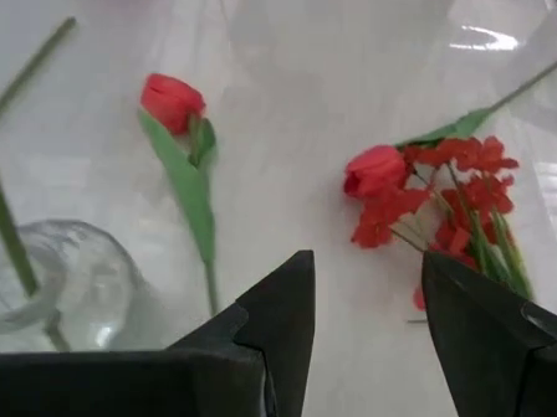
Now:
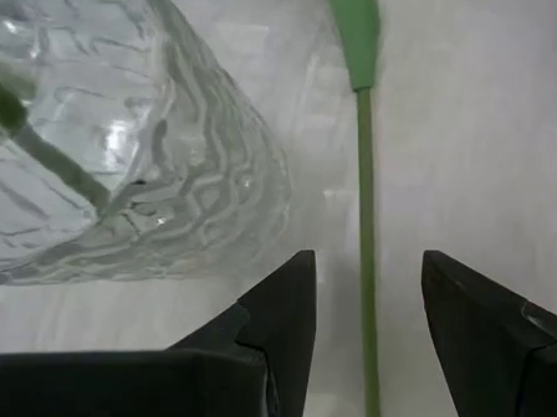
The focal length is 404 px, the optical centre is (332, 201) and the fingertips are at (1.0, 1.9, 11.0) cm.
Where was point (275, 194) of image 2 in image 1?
[151, 313]
